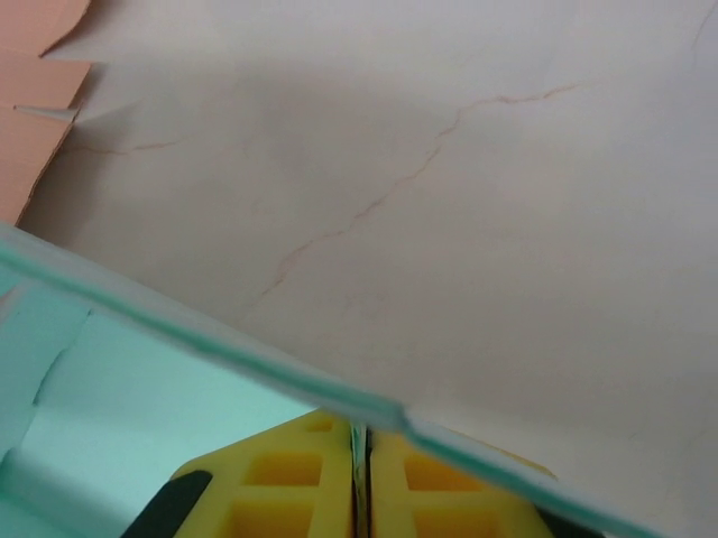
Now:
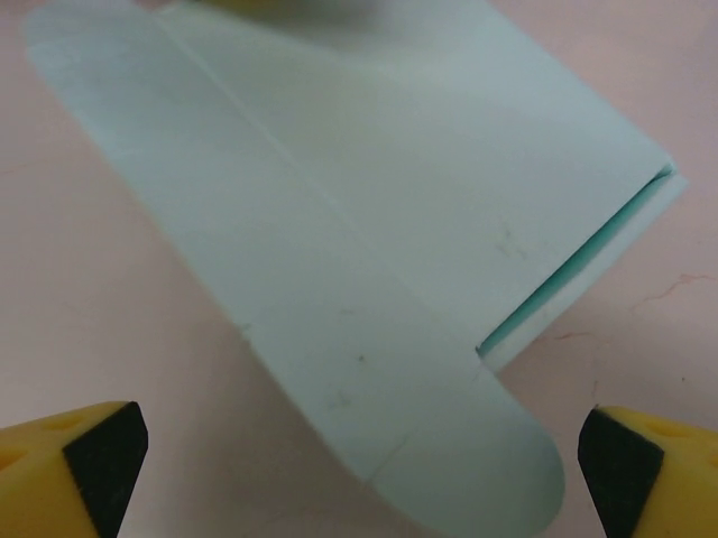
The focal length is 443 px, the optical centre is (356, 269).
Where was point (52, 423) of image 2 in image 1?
on the gripper
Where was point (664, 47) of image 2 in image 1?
[546, 242]
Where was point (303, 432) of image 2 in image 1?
out of view
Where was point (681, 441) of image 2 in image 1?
on the gripper
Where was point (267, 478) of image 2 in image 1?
out of view
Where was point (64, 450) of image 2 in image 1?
on the gripper
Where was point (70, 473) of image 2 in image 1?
on the gripper
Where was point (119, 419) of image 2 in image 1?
on the gripper
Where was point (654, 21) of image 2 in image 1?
[535, 212]
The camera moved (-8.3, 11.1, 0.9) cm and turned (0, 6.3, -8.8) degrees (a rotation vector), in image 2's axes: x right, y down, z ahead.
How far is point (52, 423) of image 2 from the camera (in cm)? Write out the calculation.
Same point in image 1: it moves with the camera, so can't triangulate
Depth ≈ 8.0 cm
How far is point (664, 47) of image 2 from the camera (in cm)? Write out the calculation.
Same point in image 1: (546, 242)
Lens distortion: small
Without the rotation = (546, 242) rotated by (0, -6.3, 8.8) degrees = (493, 268)
Disparity in y = 268 - 47 = 221 px
Pixels from centre = 268 - 269 = -1 px
Depth = (focal length · move down - pixels from centre · move ahead) / disparity = (443 · 11.1 - (-1) · 0.9) / 221 = (4917.3 - (-0.9)) / 221 = 4918.2 / 221 = 22.3 cm
